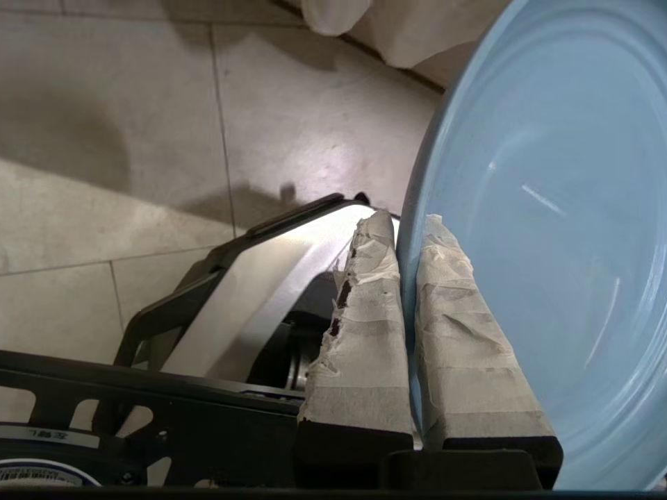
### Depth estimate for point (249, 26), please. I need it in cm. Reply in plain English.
It's 66.4 cm away.

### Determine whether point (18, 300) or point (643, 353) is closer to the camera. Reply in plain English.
That's point (643, 353).

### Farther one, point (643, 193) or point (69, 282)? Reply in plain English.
Point (69, 282) is more distant.

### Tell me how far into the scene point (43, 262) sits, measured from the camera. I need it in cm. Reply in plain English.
About 63.3 cm.

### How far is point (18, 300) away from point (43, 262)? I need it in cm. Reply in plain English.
Roughly 6.0 cm in a straight line.

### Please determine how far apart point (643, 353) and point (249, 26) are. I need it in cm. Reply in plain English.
About 65.6 cm, straight-line.

